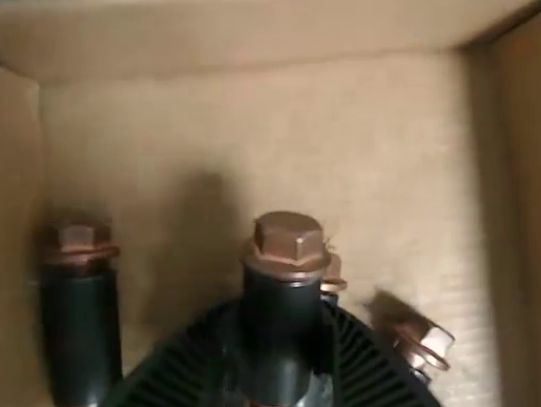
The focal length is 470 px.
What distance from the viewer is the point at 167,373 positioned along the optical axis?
0.10 m

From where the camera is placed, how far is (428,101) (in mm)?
149

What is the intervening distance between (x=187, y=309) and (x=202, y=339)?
1.58 inches

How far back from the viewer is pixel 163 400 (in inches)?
3.46

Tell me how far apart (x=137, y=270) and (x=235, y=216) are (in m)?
0.03

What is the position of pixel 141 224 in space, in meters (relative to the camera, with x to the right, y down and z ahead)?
(-0.039, 0.006, 0.146)

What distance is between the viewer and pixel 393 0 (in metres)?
0.12

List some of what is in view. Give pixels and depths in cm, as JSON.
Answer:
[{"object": "box", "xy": [269, 24], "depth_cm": 12.7}]

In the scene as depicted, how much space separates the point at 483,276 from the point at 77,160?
0.429ft

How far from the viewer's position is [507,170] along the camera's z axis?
15.0 cm

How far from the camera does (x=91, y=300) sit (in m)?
0.14

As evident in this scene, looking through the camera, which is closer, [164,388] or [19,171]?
[164,388]

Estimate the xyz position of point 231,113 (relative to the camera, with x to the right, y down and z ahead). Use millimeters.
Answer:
(-12, -28, 148)

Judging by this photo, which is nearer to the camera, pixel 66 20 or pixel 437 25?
pixel 66 20

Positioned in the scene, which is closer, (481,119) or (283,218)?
(283,218)

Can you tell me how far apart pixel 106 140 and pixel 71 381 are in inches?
2.74

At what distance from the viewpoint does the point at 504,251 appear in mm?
146

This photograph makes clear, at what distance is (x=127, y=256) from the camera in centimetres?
14.6
